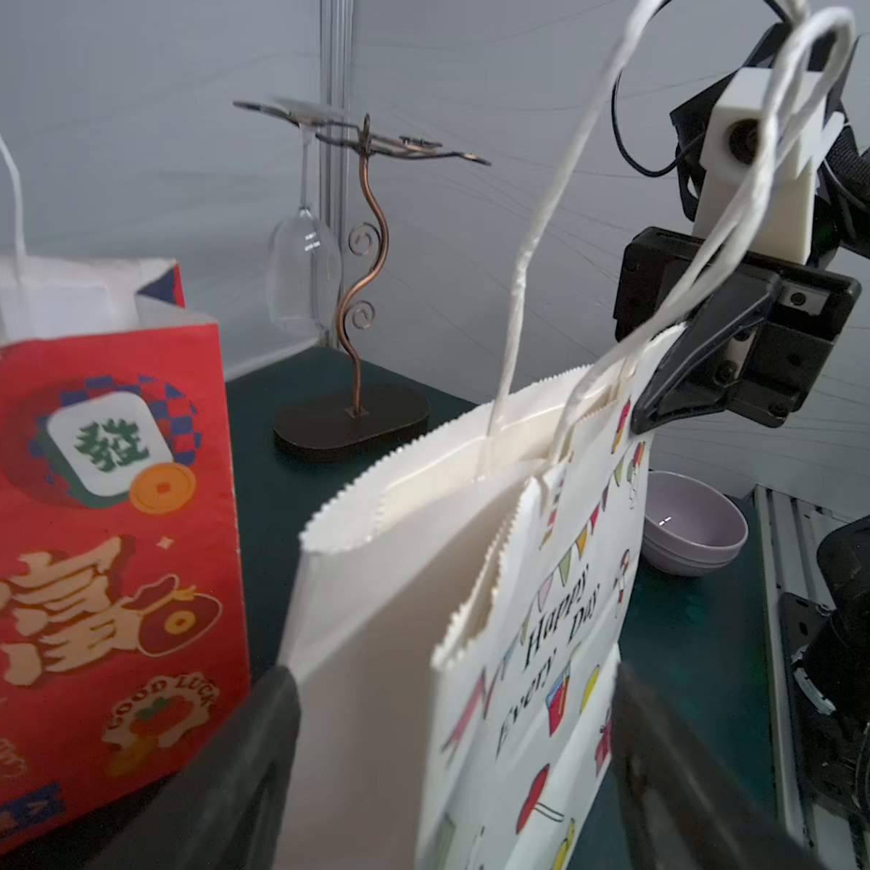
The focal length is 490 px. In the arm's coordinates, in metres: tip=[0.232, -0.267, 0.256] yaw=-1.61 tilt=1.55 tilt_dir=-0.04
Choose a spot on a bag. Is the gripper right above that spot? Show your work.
Bag: at (8, 632)
Spot straight below the gripper: (443, 744)
Gap right in the image ≈ -0.179 m
Gap up in the image ≈ 0.083 m
Image right, in the arm's axes = (cos(yaw), sin(yaw)) = (cos(-1.61), sin(-1.61)) = (-0.039, -0.999)
Image up, in the arm's axes = (-sin(yaw), cos(yaw)) = (0.999, -0.039)
Move = gap right × image right + gap up × image up = -0.179 × (-0.039, -0.999) + 0.083 × (0.999, -0.039) = (0.090, 0.176) m
New position = tip + move = (0.232, -0.267) + (0.090, 0.176) = (0.322, -0.091) m
Distance to move = √(0.090² + 0.176²) = 0.198 m
Lined up (within 0.02 m)? 0.198 ≥ 0.02, so no
